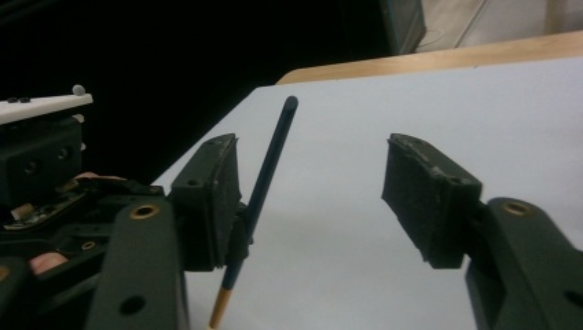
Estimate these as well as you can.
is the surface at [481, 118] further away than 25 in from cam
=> No.
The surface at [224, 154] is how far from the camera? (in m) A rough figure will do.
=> Around 0.09 m.
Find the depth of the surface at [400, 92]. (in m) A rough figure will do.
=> Around 0.39 m.
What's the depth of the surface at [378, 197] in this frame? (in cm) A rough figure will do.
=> Around 27 cm.
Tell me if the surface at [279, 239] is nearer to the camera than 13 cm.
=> No.
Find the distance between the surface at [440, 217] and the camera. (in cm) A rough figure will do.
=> Around 8 cm.
